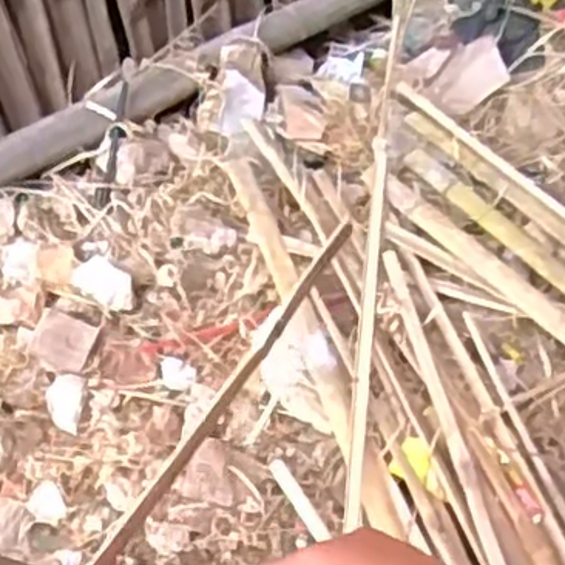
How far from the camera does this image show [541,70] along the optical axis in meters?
1.17

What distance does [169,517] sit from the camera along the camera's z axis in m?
0.83

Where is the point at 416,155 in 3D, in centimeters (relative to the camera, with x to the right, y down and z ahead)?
(14.9, -14.1, 106.2)

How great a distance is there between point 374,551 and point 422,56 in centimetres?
90.1

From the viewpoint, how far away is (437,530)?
0.79 meters

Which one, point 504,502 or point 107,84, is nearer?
point 504,502

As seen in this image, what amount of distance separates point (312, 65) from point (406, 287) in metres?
0.39

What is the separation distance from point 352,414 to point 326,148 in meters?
0.36

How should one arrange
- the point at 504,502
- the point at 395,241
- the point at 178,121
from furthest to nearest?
the point at 178,121
the point at 395,241
the point at 504,502

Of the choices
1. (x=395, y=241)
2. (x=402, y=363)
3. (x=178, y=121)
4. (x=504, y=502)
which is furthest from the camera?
(x=178, y=121)

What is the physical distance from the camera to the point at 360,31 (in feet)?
4.15

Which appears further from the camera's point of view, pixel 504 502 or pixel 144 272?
pixel 144 272

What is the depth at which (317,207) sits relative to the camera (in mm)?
1012

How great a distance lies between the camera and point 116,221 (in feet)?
3.18

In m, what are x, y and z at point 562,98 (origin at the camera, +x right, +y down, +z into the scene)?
(0.333, -0.219, 1.135)

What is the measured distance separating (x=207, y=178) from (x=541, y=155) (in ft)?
1.24

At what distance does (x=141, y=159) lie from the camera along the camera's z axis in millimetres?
1012

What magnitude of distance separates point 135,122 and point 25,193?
14.6cm

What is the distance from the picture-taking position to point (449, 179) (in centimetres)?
103.8

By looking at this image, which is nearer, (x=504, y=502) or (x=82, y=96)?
(x=504, y=502)

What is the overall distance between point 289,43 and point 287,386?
46.6 centimetres

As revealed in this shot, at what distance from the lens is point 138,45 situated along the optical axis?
1057mm

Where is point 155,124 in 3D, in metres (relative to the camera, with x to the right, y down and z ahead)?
(-0.139, -0.172, 1.061)
